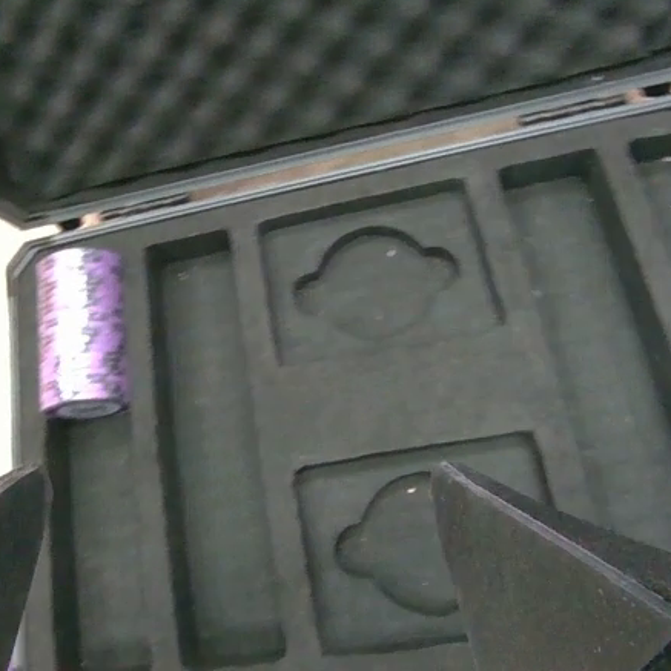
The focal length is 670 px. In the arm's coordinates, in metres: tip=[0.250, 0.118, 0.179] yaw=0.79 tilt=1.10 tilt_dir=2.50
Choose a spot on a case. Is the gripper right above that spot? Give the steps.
Case: pixel (484, 264)
Where the gripper would land: (320, 507)
Gap right in the image ≈ 0.073 m
Gap up in the image ≈ 0.094 m
Image right, in the arm's axes = (cos(yaw), sin(yaw)) = (cos(0.79), sin(0.79)) = (0.704, 0.710)
Image up, in the arm's axes = (-sin(yaw), cos(yaw)) = (-0.710, 0.704)
Move = gap right × image right + gap up × image up = 0.073 × (0.704, 0.710) + 0.094 × (-0.710, 0.704) = (-0.015, 0.118) m
Target = tip + move = (0.250, 0.118) + (-0.015, 0.118) = (0.235, 0.236) m
Distance to move = √((-0.015)² + 0.118²) = 0.119 m
Lined up (within 0.02 m)? 0.119 ≥ 0.02, so no
